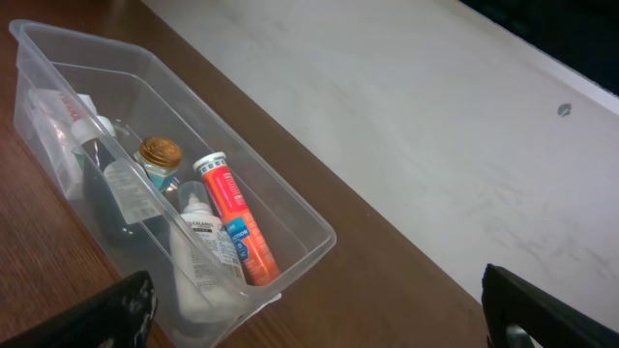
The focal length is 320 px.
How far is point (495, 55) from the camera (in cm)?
52.1
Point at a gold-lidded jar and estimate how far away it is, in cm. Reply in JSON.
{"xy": [158, 155], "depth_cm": 31.4}
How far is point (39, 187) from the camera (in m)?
0.273
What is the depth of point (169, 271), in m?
0.242
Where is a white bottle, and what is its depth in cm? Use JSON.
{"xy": [198, 312], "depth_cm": 22.8}
